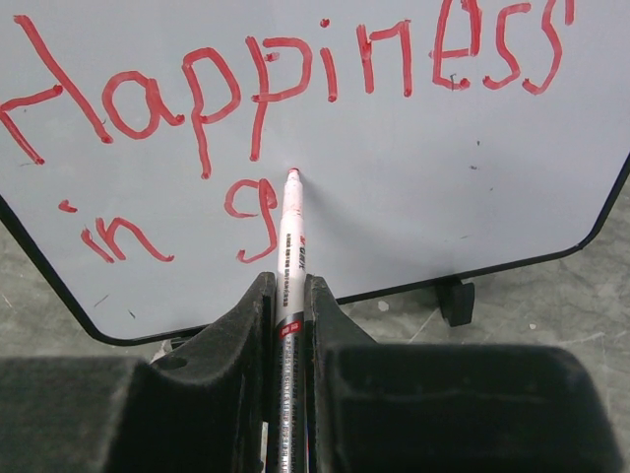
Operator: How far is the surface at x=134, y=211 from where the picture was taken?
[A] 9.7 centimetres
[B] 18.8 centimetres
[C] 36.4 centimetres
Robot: [B]
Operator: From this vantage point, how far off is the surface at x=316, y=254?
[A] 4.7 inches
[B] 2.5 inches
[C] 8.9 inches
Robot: [C]
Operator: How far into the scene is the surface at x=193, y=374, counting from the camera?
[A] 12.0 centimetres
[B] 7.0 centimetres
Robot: [B]
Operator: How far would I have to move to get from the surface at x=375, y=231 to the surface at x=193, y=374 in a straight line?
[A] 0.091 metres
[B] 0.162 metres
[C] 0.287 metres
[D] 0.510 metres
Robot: [B]
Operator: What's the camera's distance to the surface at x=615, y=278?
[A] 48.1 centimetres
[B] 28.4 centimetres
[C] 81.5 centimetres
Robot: [B]
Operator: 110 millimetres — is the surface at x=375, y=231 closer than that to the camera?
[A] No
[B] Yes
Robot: [A]
